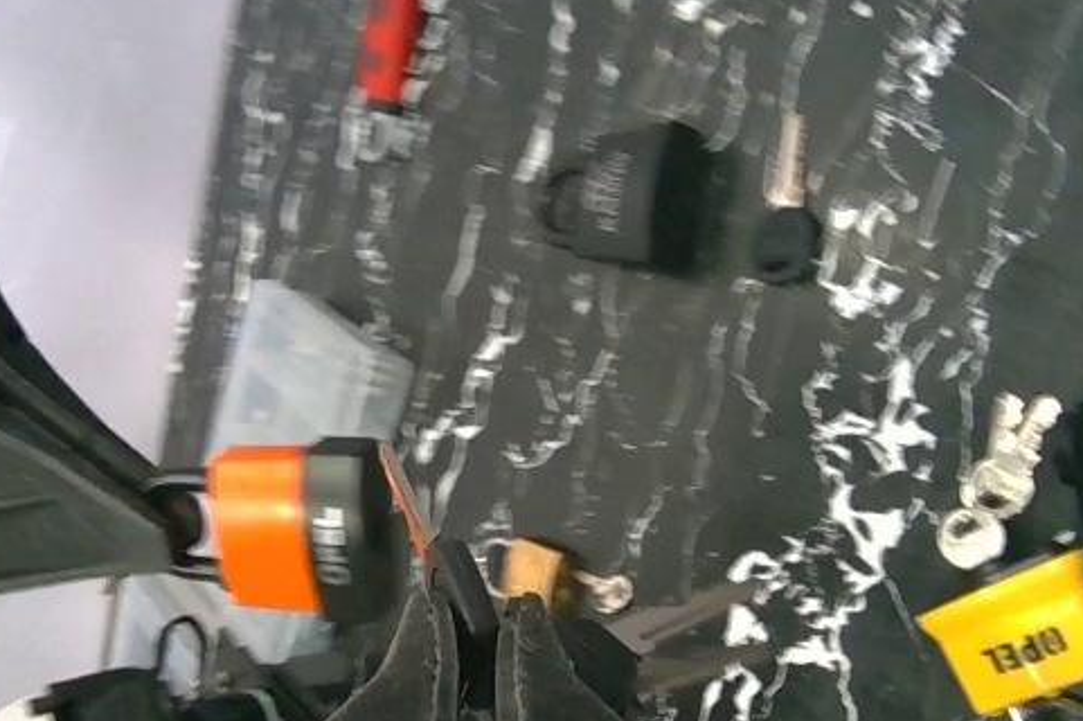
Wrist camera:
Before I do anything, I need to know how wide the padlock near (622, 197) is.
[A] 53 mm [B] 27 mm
[A]

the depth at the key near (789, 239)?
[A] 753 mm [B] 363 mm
[B]

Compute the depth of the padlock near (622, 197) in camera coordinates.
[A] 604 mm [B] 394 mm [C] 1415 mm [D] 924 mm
[B]

